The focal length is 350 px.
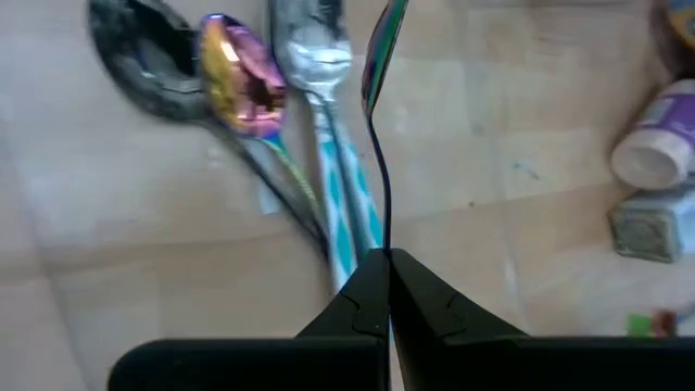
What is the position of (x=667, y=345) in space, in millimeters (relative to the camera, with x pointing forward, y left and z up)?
(35, -31, -15)

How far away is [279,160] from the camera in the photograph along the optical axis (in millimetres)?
165

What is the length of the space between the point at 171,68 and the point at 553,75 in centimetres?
25.7

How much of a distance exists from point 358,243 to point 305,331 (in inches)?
4.39

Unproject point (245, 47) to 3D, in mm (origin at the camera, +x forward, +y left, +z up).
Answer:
(147, 44, 64)

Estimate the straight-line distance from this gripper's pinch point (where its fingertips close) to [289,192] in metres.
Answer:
0.076

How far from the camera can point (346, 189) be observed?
171 mm

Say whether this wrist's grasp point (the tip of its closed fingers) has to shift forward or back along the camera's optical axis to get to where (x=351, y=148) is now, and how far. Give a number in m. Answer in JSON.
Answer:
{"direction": "forward", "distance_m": 0.062}

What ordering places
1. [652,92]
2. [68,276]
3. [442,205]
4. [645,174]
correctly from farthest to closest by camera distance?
1. [652,92]
2. [645,174]
3. [442,205]
4. [68,276]

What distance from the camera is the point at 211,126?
0.515 feet

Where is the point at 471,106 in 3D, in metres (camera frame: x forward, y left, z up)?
(0.227, -0.079, 0.060)

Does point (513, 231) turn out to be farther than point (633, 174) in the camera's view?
No

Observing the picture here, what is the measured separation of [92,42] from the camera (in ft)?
0.459

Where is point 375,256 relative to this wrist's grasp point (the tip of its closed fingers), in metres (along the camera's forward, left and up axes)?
(-0.010, 0.003, 0.003)

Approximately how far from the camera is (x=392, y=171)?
0.202m

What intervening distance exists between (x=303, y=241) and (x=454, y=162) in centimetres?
10.9

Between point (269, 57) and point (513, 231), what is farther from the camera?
point (513, 231)

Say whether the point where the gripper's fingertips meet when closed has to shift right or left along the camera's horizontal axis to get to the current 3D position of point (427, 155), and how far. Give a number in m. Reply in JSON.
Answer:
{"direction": "right", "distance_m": 0.036}

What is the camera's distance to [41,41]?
0.134 metres

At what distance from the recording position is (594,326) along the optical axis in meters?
0.288

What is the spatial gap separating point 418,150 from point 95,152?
16.0cm

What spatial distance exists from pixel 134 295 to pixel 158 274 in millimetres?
13

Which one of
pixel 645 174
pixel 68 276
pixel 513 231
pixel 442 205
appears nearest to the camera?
pixel 68 276

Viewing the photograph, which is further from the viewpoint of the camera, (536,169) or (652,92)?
(652,92)

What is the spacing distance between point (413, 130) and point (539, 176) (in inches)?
4.51

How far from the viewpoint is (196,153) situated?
157 mm

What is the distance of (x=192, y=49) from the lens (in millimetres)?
147
